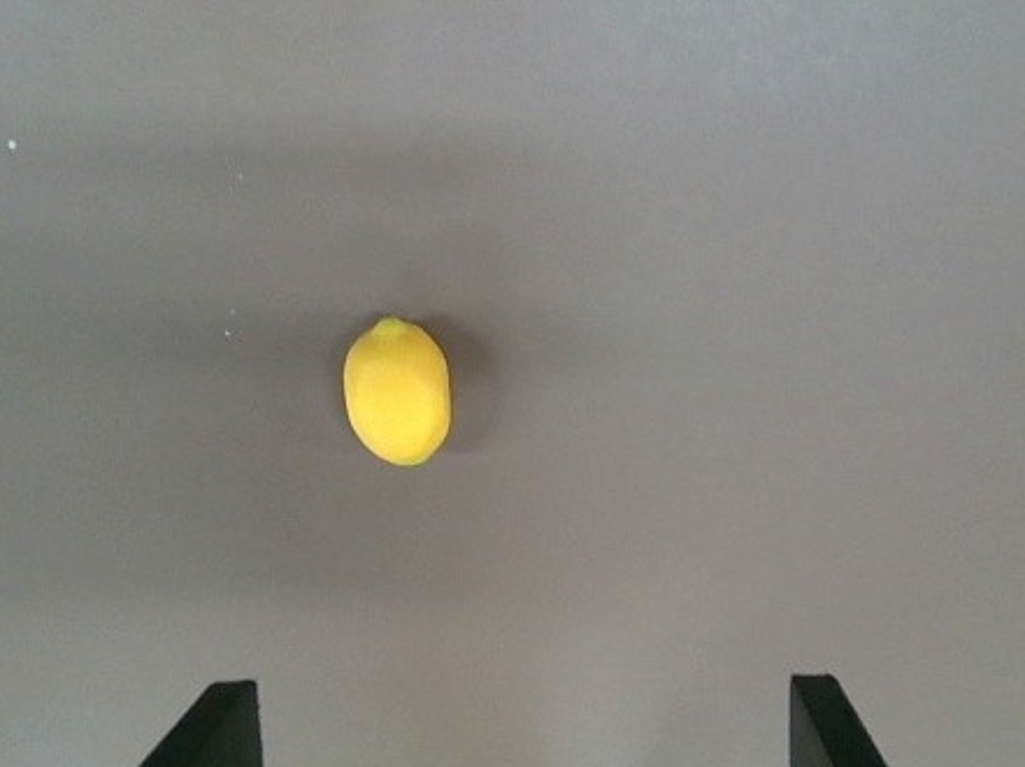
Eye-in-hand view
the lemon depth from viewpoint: 52 cm
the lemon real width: 6 cm
